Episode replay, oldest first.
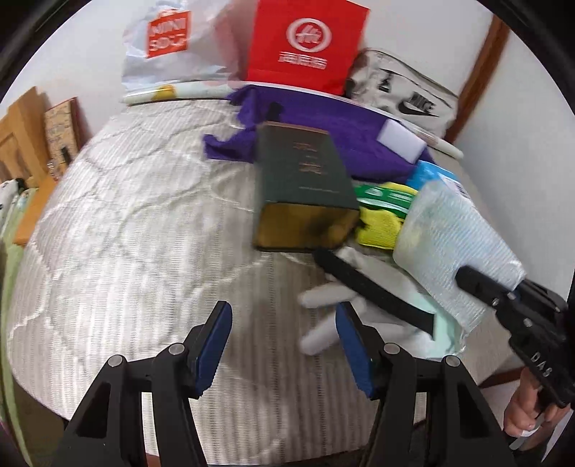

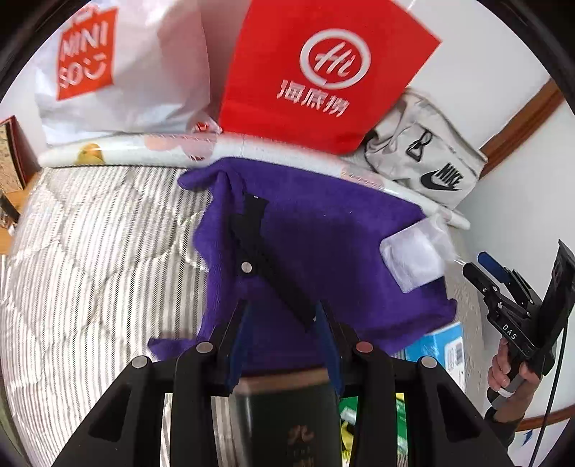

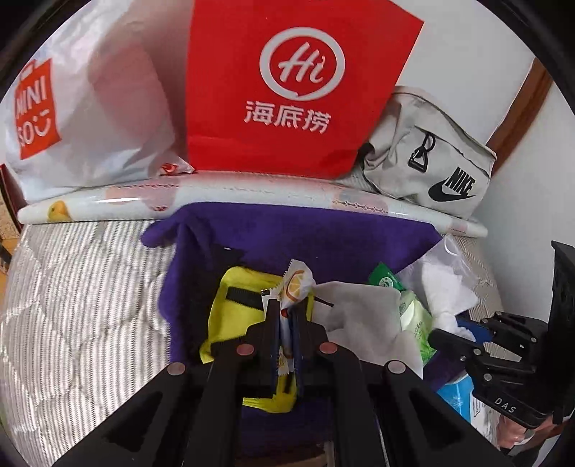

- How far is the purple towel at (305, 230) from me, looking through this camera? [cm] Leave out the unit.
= 22.6
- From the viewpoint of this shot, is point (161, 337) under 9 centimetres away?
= No
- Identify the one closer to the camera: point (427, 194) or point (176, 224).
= point (176, 224)
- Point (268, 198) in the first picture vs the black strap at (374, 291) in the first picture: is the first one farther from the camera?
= No
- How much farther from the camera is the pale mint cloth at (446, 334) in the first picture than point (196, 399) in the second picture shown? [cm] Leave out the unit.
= 11.9
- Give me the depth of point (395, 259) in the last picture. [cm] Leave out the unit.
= 25.8
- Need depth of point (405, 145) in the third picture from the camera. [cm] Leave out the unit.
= 26.2
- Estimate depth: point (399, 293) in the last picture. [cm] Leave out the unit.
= 14.9
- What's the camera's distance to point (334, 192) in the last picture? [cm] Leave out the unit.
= 24.3
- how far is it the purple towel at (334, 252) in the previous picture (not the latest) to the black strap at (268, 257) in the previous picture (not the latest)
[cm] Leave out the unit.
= 8.5
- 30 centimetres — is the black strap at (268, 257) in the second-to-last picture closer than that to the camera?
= Yes
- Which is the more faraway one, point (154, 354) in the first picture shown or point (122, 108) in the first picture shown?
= point (122, 108) in the first picture shown
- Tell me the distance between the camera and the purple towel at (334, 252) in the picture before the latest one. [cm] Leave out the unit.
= 26.0
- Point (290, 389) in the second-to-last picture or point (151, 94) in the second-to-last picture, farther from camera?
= point (151, 94) in the second-to-last picture
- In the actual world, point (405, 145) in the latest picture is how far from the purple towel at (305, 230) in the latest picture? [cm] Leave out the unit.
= 20.9
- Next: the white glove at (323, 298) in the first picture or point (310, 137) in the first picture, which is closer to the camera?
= white glove at (323, 298) in the first picture
